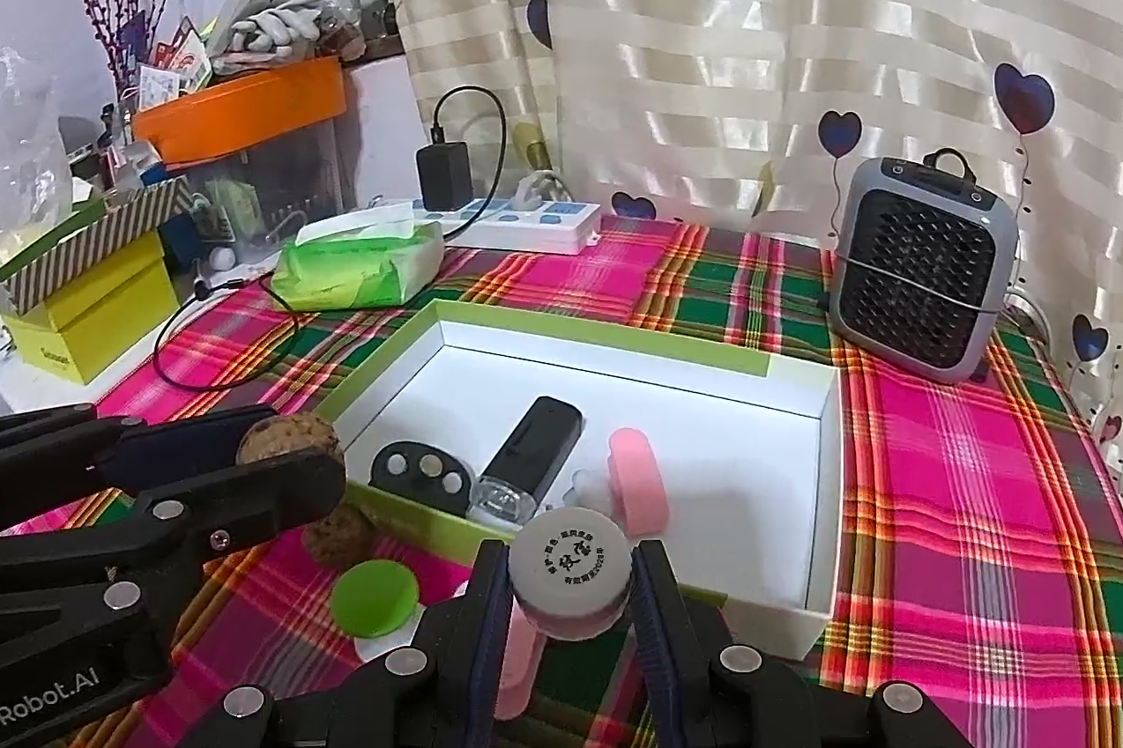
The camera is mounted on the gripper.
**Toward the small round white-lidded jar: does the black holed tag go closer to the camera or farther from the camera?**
closer

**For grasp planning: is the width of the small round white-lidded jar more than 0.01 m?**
yes

